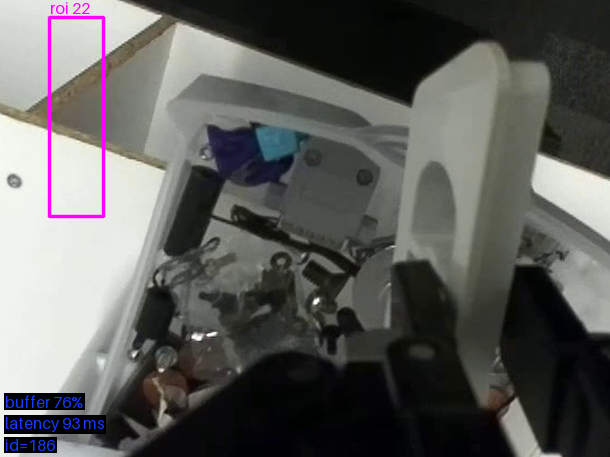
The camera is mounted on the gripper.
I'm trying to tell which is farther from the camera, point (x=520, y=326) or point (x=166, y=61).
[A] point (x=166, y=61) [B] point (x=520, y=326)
[A]
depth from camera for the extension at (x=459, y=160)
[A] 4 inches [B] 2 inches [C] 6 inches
[C]
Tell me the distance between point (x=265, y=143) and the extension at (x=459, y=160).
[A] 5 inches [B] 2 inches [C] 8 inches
[A]
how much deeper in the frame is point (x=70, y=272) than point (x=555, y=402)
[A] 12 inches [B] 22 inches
[A]
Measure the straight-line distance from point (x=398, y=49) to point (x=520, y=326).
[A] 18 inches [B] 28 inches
[B]
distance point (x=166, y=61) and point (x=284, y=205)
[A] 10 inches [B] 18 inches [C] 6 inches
[B]
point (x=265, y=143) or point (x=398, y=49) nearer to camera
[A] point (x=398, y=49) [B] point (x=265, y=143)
[B]
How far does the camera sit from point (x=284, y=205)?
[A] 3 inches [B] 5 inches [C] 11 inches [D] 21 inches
[C]
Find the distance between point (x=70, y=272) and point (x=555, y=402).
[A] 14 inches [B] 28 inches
[A]
